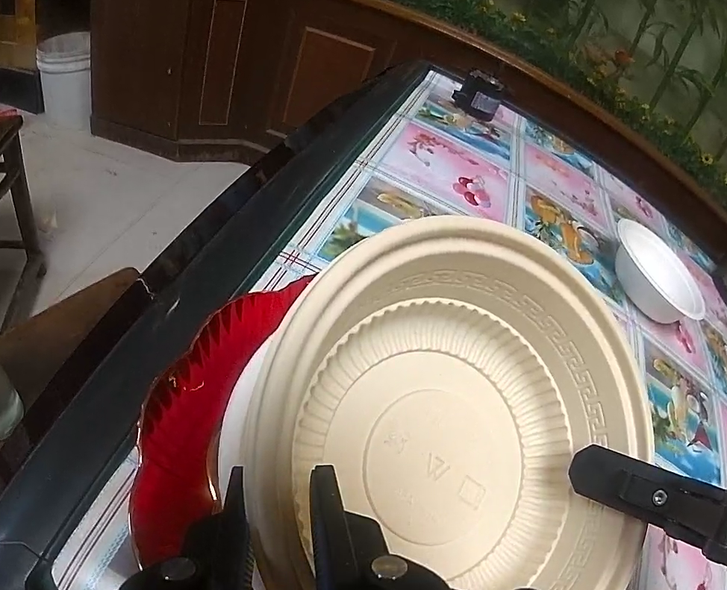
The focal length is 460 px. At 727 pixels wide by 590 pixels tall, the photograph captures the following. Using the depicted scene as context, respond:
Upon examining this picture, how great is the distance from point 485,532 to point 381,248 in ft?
0.37

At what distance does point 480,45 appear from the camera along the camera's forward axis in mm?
1142

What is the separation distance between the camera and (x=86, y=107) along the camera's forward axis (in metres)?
1.42

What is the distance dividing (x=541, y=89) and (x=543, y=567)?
132.4 centimetres

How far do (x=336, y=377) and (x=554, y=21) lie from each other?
1408mm

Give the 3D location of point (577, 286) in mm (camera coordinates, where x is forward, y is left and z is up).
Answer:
(148, -75, 5)

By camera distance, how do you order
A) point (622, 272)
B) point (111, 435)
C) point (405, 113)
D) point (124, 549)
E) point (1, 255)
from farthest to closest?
point (1, 255) > point (405, 113) > point (622, 272) > point (111, 435) > point (124, 549)

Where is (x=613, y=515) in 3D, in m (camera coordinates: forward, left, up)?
(0.139, -0.097, -0.076)

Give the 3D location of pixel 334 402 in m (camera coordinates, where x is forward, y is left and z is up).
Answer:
(0.143, 0.009, -0.034)

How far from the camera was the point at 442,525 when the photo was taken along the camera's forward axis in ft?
0.48

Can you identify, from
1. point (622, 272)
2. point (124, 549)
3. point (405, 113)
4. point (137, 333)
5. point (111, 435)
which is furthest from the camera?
point (405, 113)

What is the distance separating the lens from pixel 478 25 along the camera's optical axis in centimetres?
115.7

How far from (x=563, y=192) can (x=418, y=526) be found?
0.49 meters

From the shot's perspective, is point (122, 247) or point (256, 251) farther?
point (122, 247)

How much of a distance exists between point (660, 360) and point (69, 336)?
0.63 meters

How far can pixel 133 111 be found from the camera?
4.548 feet

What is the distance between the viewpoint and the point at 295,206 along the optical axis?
1.037 feet

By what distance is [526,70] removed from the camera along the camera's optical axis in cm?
114.7

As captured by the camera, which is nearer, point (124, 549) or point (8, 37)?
point (124, 549)

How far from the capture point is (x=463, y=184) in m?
0.43

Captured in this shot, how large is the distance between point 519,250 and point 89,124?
184.2 centimetres

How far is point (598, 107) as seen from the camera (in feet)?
3.83

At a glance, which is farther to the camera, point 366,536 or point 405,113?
point 405,113
